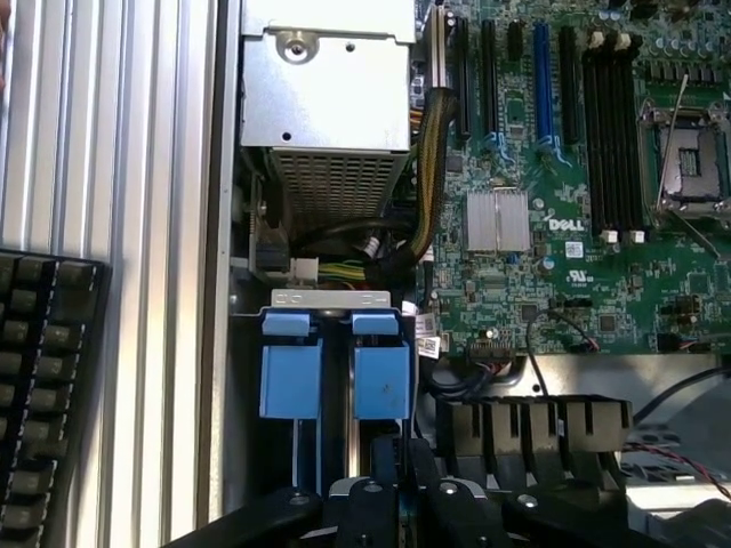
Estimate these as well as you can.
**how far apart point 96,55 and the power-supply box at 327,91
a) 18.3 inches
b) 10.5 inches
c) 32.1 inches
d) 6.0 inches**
b)

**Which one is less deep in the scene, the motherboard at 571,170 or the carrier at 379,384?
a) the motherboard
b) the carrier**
b)

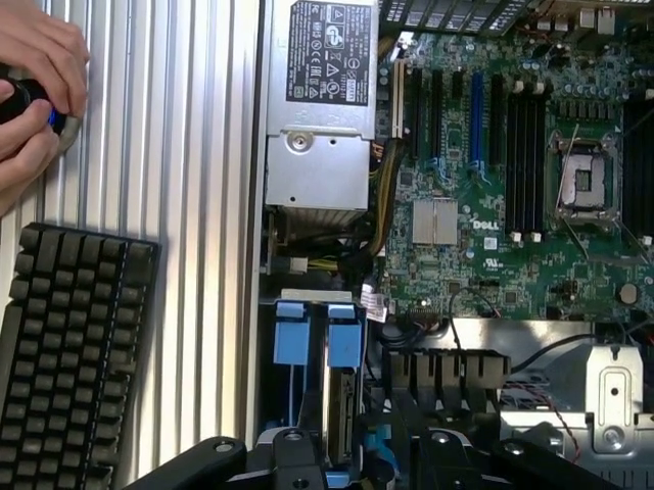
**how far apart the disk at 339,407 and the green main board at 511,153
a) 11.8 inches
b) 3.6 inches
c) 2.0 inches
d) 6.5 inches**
a)

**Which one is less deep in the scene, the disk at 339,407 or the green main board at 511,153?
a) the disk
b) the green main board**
a)

